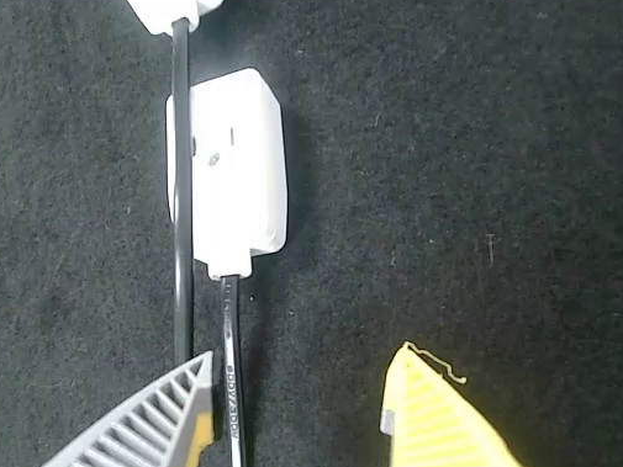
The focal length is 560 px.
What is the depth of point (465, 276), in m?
0.142
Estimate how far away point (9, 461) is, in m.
0.182
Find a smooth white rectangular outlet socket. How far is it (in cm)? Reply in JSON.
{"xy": [236, 110], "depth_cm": 15.1}
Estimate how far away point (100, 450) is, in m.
0.096
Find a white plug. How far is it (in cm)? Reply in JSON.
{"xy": [167, 14], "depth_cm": 17.3}
